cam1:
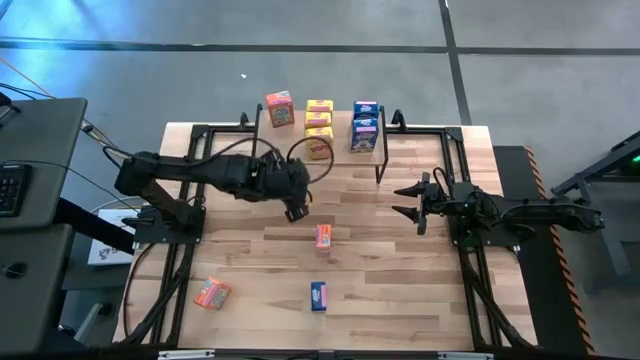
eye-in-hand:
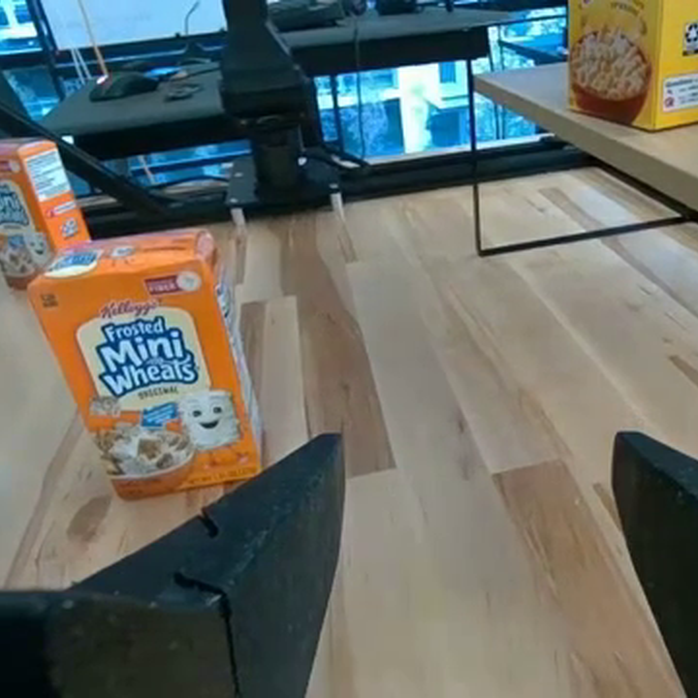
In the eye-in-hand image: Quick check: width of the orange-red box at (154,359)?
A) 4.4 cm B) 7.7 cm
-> B) 7.7 cm
